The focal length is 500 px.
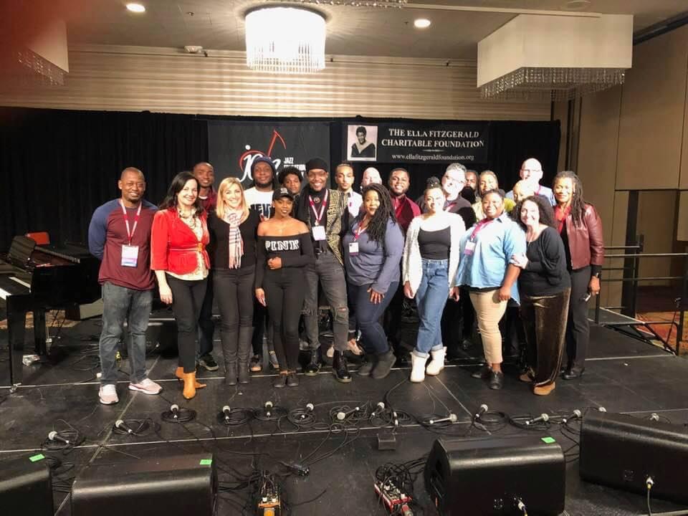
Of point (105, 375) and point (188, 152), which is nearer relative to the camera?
point (105, 375)

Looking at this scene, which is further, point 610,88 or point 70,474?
point 610,88

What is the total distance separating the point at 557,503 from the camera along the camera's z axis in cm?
203

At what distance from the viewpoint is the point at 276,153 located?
6.67 metres

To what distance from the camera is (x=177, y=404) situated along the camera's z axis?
10.6 feet

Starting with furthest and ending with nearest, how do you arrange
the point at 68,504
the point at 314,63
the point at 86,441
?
the point at 314,63
the point at 86,441
the point at 68,504

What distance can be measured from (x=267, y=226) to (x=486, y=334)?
1636 millimetres

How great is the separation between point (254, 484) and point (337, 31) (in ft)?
15.5

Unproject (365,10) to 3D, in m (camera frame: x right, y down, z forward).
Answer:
(0.21, -2.33, 4.73)

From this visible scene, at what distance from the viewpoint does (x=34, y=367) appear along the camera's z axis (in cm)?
388

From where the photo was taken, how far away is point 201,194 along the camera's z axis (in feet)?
11.9

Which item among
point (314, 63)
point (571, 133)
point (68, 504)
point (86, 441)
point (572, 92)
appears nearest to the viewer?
point (68, 504)

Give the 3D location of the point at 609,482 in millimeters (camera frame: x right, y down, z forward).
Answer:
(1197, 1013, 2273)

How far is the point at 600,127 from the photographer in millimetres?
6684

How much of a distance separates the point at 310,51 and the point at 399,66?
261cm

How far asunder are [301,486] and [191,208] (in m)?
1.76

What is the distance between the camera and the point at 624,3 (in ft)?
15.3

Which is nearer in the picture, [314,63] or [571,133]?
[314,63]

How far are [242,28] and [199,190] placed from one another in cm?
280

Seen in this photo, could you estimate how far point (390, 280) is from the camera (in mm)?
3428

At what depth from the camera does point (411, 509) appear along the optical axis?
215 centimetres

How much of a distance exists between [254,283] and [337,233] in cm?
69

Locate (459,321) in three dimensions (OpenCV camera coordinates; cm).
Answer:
(93, 51, 407)
